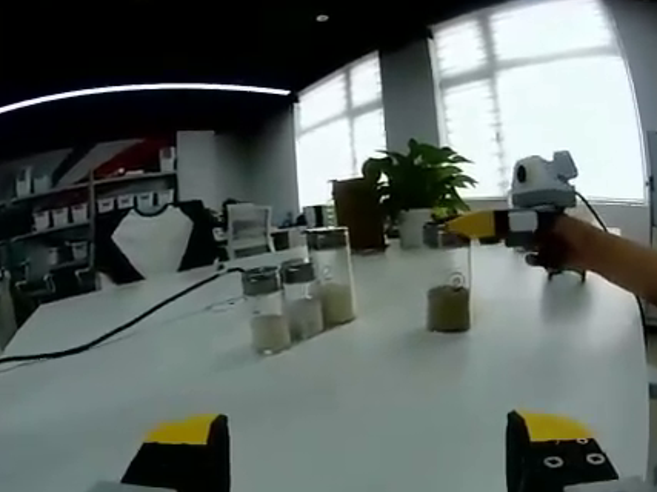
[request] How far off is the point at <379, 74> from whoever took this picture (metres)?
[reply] 3.215
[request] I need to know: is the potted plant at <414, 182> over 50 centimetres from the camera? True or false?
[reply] true
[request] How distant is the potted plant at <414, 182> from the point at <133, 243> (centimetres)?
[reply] 100.4
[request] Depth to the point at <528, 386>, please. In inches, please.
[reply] 8.1
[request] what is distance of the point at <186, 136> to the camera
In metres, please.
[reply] 5.007
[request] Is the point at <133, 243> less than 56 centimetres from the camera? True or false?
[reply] false
